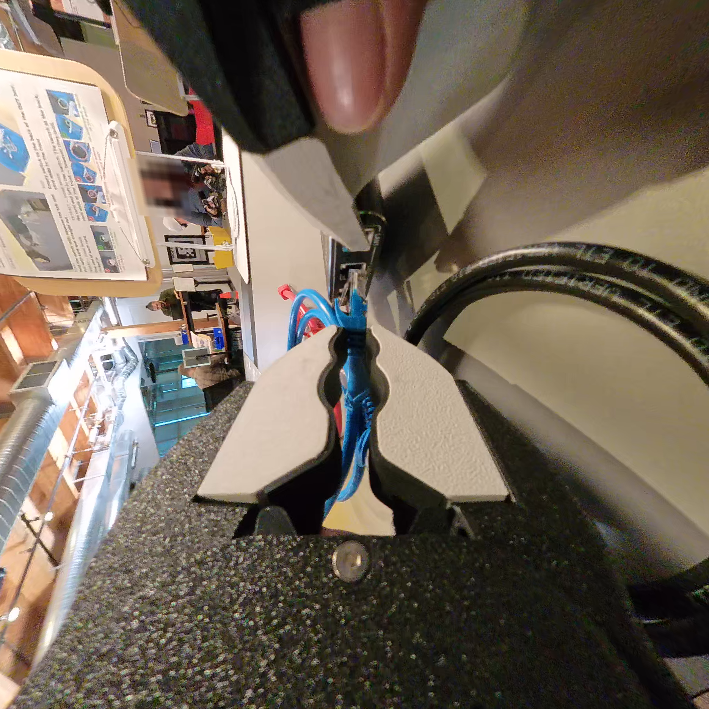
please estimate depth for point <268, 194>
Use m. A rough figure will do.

I'd estimate 0.35 m.

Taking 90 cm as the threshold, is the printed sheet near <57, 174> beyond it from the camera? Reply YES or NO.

NO

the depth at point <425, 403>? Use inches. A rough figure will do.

Point <425, 403> sits about 3 in away.

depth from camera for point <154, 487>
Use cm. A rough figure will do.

6 cm or so.

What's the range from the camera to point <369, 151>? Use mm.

Point <369, 151> sits about 73 mm away.

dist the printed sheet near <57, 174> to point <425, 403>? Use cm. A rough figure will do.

I'd say 67 cm.

